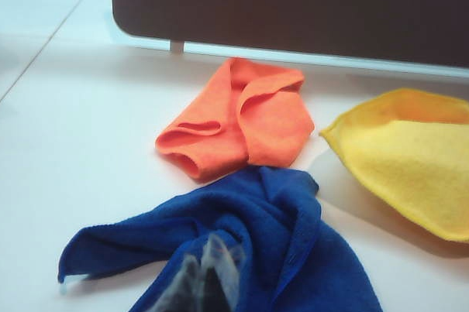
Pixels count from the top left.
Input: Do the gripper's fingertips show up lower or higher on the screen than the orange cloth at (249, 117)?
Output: Lower.
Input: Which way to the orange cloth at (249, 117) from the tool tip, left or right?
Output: Right!
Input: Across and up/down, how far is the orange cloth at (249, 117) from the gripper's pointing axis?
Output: Right by 2.4 cm / down by 10.1 cm.
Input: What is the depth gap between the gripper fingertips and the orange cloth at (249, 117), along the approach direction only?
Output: 31.1 cm.
